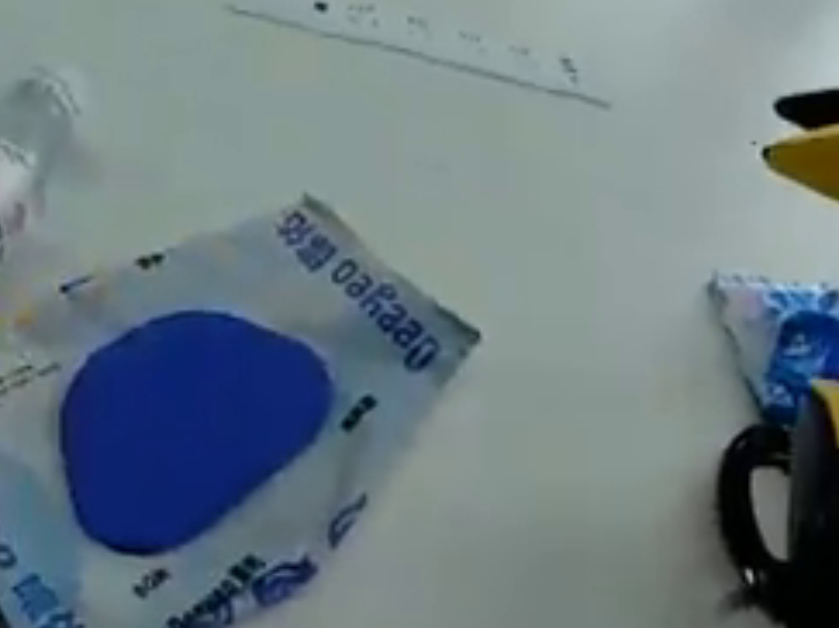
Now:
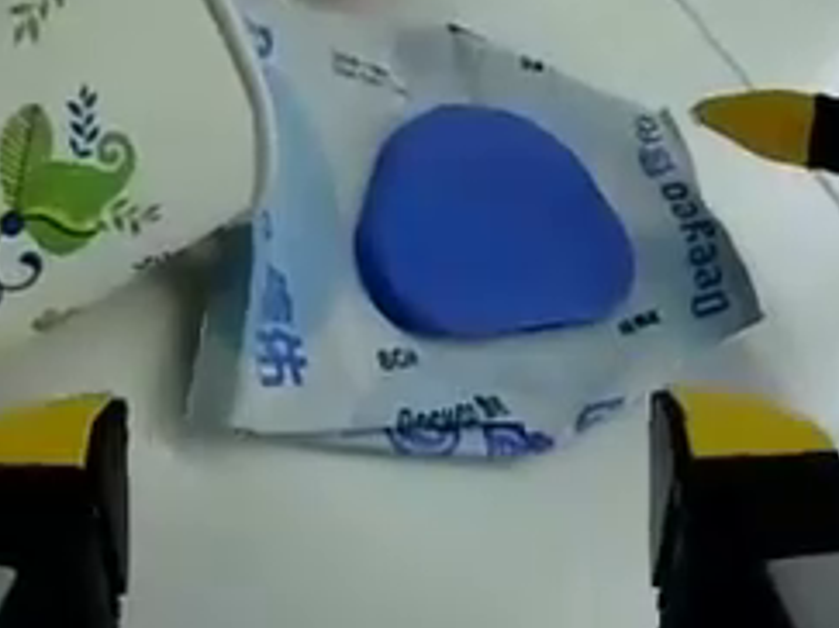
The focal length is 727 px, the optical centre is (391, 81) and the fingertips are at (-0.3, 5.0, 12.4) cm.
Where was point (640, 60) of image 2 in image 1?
[270, 146]
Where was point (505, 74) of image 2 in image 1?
[132, 288]
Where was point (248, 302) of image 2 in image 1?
[15, 619]
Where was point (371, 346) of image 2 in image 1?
[125, 586]
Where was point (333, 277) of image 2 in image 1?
[72, 551]
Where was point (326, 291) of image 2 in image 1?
[72, 565]
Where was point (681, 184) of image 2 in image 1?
[349, 261]
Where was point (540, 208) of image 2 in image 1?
[216, 377]
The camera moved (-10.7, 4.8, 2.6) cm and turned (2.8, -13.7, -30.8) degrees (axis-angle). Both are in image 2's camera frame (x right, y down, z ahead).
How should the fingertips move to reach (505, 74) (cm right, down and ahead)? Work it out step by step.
Same point in image 1: (132, 288)
Lens distortion: too large to triangulate
Depth by eye ≈ 24.8 cm
Right of the camera = (x - centre x) * depth / focal length = (505 - 391) * 24.8 / 727 = 3.9 cm
Down from the camera = (y - centre y) * depth / focal length = (74 - 81) * 24.8 / 727 = -0.2 cm
From the fingertips = (right, down, depth) - fingertips = (3.9, -0.2, 24.8) - (-0.3, 5.0, 12.4) = (4.2, -5.2, 12.4) cm
Would the fingertips close on that exact spot? no
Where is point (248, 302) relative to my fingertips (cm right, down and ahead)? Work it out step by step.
Same point in image 1: (15, 619)
Lens distortion: too large to triangulate
Depth by eye ≈ 14.0 cm
Right of the camera ≈ -2.9 cm
Down from the camera ≈ 4.5 cm
From the fingertips = (right, down, depth) - fingertips = (-2.9, 4.5, 14.0) - (-0.3, 5.0, 12.4) = (-2.6, -0.5, 1.6) cm
Would the fingertips close on that exact spot? no
